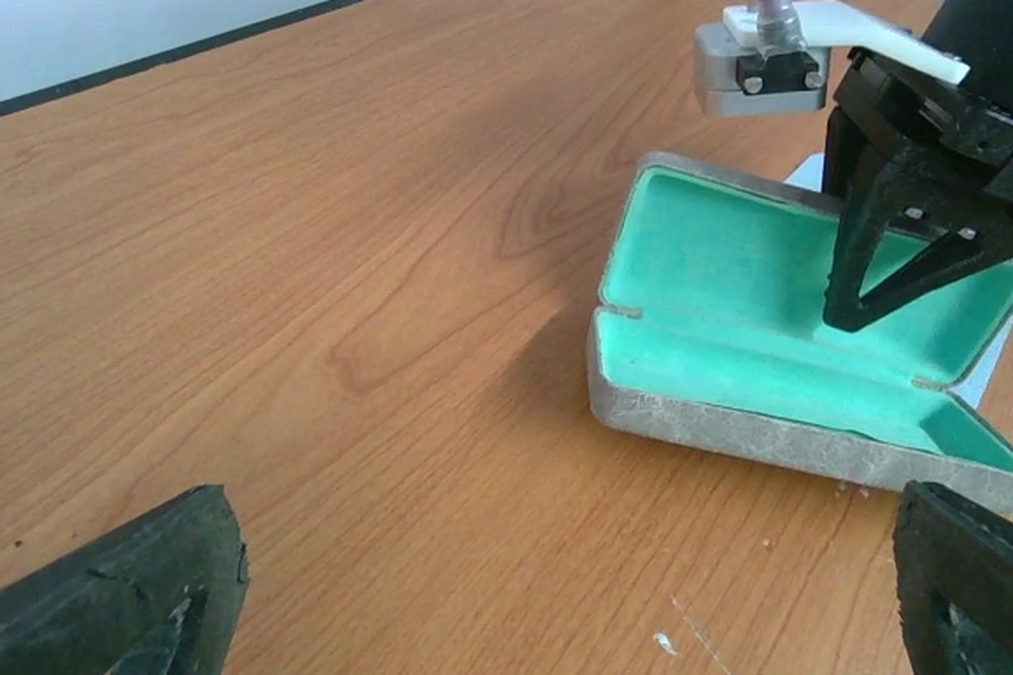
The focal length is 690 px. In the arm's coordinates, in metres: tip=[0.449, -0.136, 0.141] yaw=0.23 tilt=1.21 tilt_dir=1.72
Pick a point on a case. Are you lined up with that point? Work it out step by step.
Case: pixel (714, 355)
Going straight down, the gripper lands: below the image
Error right in the image: about 0.087 m
Error up in the image: about 0.131 m
Image right, in the arm's axes = (cos(yaw), sin(yaw)) = (cos(0.23), sin(0.23)) = (0.974, 0.228)
Image up, in the arm's axes = (-sin(yaw), cos(yaw)) = (-0.228, 0.974)
Move = error right * image right + error up * image up = 0.087 * (0.974, 0.228) + 0.131 * (-0.228, 0.974) = (0.055, 0.147) m
Target = tip + move = (0.449, -0.136) + (0.055, 0.147) = (0.504, 0.011) m
Length of the move = sqrt(0.055^2 + 0.147^2) = 0.157 m
Lined up (within 0.02 m)? 0.157 >= 0.02, so no
